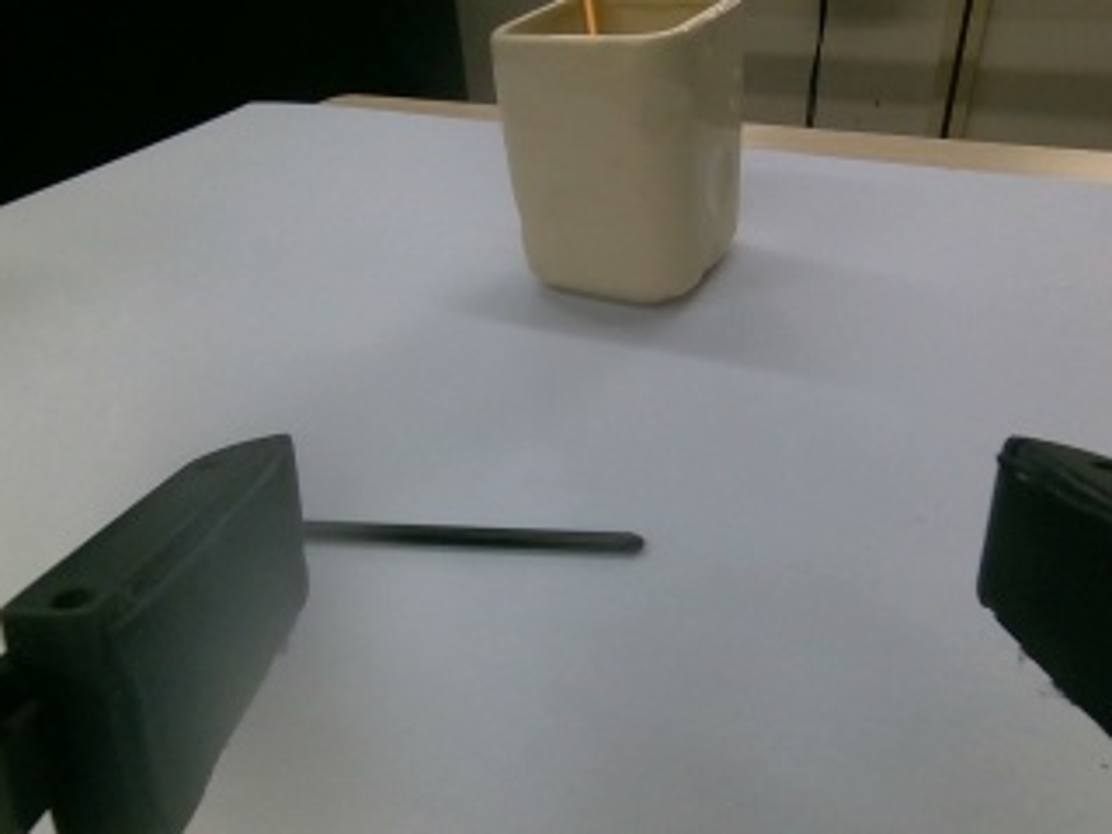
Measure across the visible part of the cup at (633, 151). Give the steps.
Physical span ~ 9.6 cm
Edges: (509, 151), (738, 151)
Apparent span = 738 - 509 = 229 px
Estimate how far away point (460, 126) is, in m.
0.559
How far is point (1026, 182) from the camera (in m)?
0.389
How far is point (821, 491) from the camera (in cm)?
23.5
